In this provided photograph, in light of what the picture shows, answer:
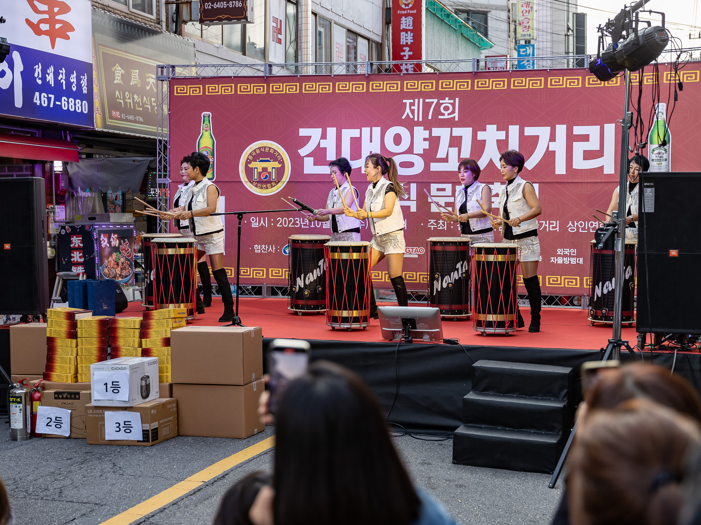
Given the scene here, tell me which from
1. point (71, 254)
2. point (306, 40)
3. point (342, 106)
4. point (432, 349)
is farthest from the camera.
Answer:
point (306, 40)

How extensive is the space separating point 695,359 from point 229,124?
631 centimetres

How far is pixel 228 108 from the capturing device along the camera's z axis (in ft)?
31.0

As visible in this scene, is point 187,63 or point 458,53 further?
point 458,53

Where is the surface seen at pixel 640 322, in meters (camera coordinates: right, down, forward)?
(2.05, 0.43, 5.23)

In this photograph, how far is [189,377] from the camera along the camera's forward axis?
5522 mm

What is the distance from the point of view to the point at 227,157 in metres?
9.45

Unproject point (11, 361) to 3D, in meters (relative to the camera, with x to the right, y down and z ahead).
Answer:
(-2.75, 0.80, 6.04)

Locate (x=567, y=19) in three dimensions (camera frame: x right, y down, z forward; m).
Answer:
(12.81, -14.35, 43.81)

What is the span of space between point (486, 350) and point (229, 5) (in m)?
8.79

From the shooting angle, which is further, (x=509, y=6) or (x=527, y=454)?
(x=509, y=6)

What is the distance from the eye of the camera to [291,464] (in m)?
1.22

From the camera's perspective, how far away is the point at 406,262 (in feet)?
29.1

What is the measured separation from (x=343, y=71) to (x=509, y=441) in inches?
640

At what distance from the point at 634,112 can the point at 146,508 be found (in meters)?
6.72

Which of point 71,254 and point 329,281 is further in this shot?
point 71,254

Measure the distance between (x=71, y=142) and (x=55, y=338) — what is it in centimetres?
642

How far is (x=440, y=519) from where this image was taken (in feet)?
4.64

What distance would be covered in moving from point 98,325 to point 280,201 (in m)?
3.89

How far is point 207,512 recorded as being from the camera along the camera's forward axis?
12.9 ft

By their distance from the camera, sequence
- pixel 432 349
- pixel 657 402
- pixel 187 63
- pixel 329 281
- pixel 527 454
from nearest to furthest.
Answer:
pixel 657 402
pixel 527 454
pixel 432 349
pixel 329 281
pixel 187 63

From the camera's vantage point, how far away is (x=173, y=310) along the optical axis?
580 centimetres

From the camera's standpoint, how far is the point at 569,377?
4.95 metres
